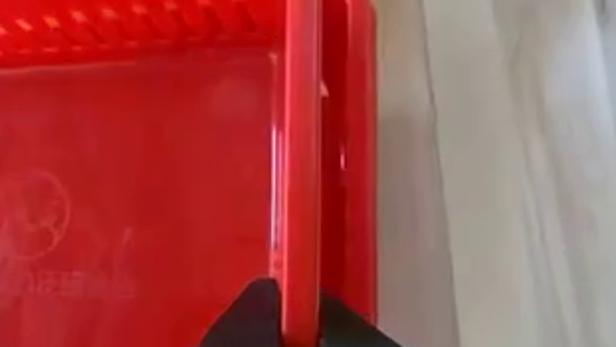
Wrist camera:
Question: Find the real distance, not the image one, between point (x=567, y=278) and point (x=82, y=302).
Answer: 231 mm

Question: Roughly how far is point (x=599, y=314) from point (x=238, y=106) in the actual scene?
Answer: 217 mm

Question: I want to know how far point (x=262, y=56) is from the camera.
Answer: 172 mm

